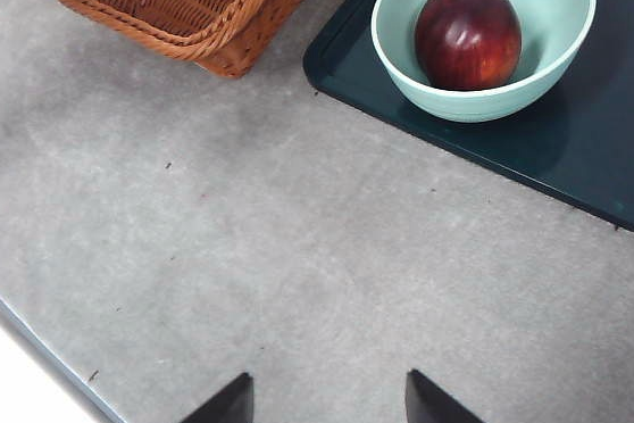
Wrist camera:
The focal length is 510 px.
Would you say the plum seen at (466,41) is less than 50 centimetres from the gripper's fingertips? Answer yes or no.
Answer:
yes
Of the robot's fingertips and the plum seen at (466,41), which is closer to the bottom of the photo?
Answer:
the robot's fingertips
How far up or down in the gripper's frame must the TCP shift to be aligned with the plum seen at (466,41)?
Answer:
8.5 centimetres up
